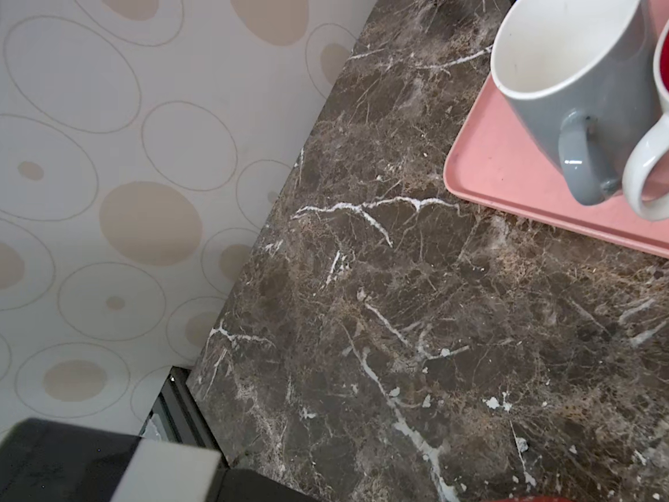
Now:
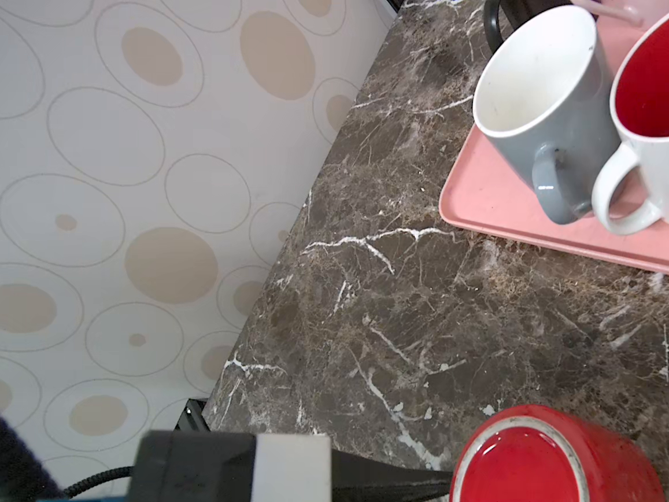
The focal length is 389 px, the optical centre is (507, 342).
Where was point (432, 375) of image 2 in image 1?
[431, 360]
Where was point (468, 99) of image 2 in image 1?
[479, 54]
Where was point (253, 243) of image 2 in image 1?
[240, 203]
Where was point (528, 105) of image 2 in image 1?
[556, 63]
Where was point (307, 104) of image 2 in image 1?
[300, 52]
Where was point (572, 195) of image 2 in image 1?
[601, 172]
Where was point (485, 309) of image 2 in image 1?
[492, 292]
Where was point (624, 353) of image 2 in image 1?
[646, 352]
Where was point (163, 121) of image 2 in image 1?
[139, 62]
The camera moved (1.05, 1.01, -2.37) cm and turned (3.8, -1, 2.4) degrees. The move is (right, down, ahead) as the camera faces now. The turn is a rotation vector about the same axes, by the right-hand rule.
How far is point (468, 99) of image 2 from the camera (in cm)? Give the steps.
Same point in image 1: (479, 54)
Lens distortion: small, but non-square pixels can throw off triangulation
Depth by eye ~ 44.5 cm
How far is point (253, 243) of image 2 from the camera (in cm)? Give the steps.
Same point in image 1: (240, 203)
Lens distortion: small, but non-square pixels can throw off triangulation
Depth by eye ~ 63.6 cm
